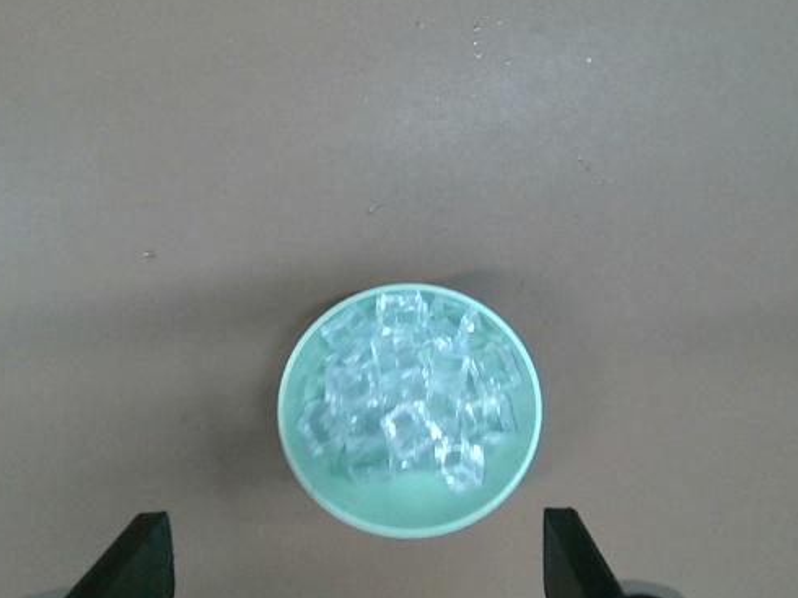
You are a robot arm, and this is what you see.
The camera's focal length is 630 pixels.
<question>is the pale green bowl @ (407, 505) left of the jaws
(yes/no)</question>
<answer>No</answer>
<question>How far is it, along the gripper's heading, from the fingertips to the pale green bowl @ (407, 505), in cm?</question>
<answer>16.9</answer>
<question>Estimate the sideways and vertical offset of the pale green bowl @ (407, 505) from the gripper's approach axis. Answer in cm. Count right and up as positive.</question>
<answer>1.7, -7.6</answer>
